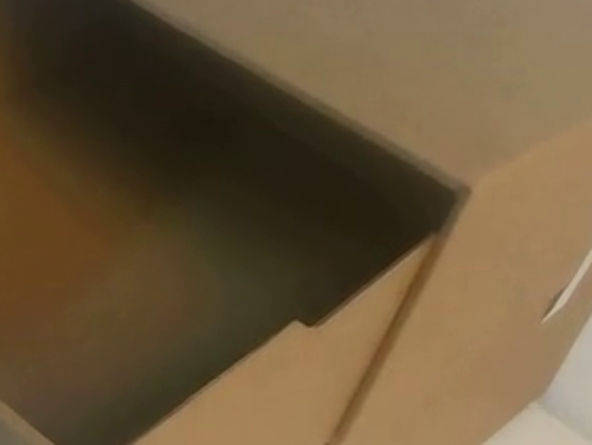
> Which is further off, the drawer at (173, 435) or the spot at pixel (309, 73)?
spot at pixel (309, 73)
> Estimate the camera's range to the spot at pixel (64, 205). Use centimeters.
62.6
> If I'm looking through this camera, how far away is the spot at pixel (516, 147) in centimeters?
52.1
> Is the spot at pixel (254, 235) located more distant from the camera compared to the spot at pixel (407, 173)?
Yes.
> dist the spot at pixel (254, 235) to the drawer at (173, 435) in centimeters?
26.2
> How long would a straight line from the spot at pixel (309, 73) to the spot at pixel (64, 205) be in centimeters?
16.3
